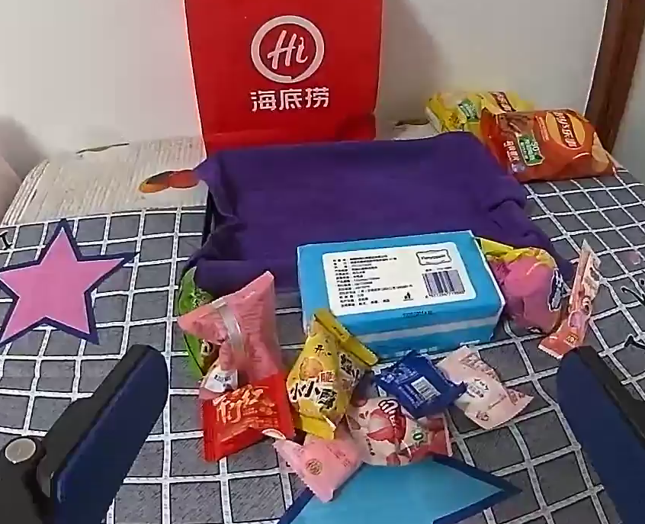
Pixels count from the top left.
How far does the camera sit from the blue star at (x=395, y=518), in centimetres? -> Roughly 27.7 centimetres
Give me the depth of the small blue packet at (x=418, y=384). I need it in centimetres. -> Roughly 33.2 centimetres
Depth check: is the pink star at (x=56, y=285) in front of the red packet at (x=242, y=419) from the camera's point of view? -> No
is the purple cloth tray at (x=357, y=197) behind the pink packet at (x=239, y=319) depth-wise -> Yes
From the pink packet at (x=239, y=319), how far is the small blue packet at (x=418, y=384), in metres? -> Roughly 0.138 metres
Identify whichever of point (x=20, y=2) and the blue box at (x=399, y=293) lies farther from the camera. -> Point (x=20, y=2)
